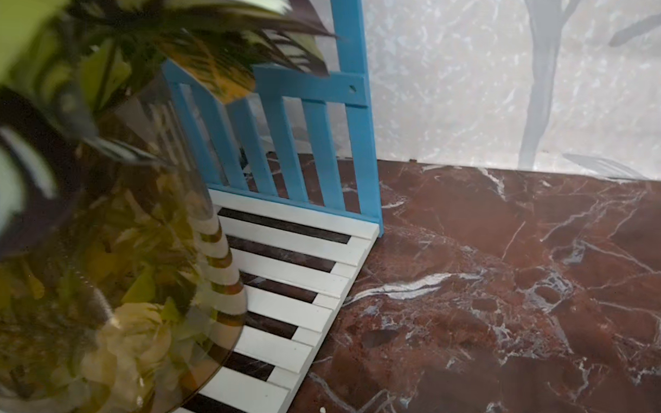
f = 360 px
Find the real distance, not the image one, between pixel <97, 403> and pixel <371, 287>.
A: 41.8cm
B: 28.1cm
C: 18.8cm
C: 18.8cm

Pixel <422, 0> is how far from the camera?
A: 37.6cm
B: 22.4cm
A: 37.6cm

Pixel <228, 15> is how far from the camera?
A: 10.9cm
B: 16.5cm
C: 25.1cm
A: 10.9cm

